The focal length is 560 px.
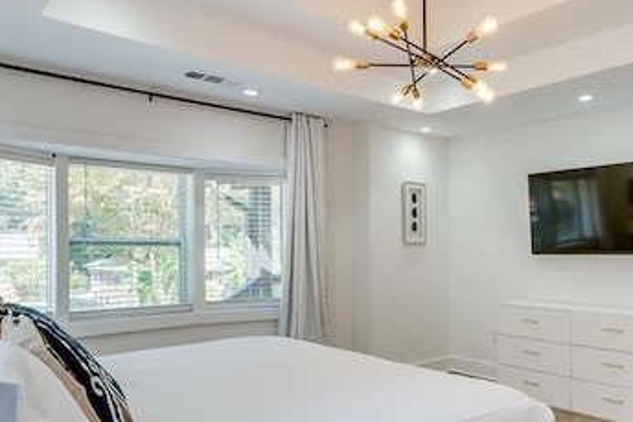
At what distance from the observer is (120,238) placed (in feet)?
14.5

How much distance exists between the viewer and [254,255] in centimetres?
487

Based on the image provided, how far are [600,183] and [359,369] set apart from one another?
9.30ft

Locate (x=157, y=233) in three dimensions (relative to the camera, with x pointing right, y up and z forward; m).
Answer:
(-1.16, -0.18, 4.58)

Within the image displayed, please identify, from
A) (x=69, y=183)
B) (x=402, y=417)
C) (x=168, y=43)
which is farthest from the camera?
(x=69, y=183)

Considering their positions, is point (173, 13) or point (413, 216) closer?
point (173, 13)

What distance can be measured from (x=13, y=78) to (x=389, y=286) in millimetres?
3072

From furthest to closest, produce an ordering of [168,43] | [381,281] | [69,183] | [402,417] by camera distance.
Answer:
1. [381,281]
2. [69,183]
3. [168,43]
4. [402,417]

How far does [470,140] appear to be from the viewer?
17.7 ft

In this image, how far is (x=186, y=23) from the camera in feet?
11.4

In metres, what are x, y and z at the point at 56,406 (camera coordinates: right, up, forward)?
(-0.55, -0.43, 1.34)

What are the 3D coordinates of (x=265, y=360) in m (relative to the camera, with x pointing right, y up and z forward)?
(-0.22, -0.68, 2.64)

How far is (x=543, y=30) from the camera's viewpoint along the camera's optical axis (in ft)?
11.2

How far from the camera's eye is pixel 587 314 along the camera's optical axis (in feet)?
12.7

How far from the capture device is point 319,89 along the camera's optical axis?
406cm

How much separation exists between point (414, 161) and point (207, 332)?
240 cm

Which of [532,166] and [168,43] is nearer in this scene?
[168,43]

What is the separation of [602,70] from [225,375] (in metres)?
2.87

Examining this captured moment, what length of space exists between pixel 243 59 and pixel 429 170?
240 cm

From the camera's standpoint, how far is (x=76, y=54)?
3593 millimetres

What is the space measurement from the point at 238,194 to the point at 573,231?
277cm

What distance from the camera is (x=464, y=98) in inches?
172
